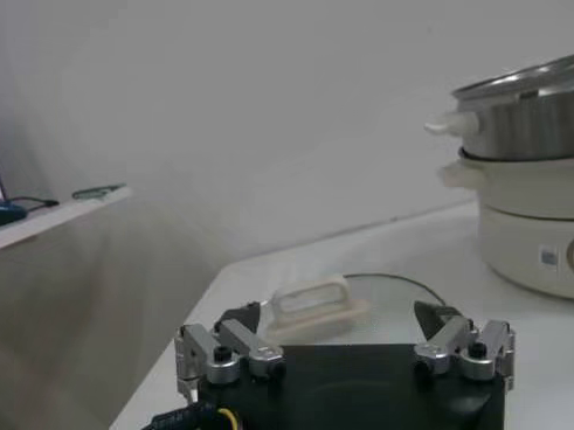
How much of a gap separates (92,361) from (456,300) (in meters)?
0.87

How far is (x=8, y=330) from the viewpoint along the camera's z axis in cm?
94.3

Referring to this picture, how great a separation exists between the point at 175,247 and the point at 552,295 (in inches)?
26.93

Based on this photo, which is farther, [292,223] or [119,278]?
[119,278]

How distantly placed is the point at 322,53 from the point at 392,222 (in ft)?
1.13

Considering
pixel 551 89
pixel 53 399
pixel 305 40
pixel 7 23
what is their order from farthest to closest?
pixel 53 399 → pixel 7 23 → pixel 305 40 → pixel 551 89

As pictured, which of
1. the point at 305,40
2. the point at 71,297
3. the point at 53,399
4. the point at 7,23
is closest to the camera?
the point at 305,40

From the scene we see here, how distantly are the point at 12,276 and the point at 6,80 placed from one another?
0.42 metres

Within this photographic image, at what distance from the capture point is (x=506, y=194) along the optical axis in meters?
0.37

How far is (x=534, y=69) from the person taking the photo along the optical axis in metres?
0.50

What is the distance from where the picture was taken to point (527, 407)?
0.26 meters

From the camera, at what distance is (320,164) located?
2.442ft

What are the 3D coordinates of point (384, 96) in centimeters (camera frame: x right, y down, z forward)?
(17.9, -21.8, 69.5)

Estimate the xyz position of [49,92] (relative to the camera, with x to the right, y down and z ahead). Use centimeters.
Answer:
(-46.0, -23.7, 78.3)

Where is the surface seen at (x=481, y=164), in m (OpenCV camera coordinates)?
(0.203, -0.053, 0.386)

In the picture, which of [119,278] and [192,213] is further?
[119,278]

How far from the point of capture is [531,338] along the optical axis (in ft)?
1.07

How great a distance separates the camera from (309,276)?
61.5 centimetres

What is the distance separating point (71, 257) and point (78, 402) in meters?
0.38

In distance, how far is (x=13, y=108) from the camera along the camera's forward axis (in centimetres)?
80.2

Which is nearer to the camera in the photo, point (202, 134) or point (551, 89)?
point (551, 89)

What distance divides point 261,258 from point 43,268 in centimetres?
50.2

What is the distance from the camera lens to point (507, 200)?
37.4 centimetres
